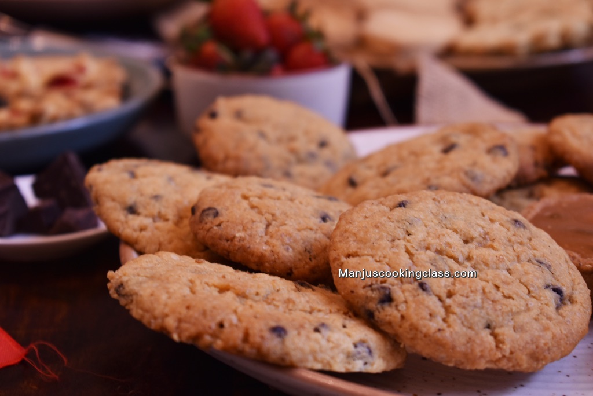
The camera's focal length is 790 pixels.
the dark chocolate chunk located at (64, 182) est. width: 0.8 in
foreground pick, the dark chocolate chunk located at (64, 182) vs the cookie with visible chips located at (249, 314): The cookie with visible chips
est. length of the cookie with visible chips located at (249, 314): 3.0 in
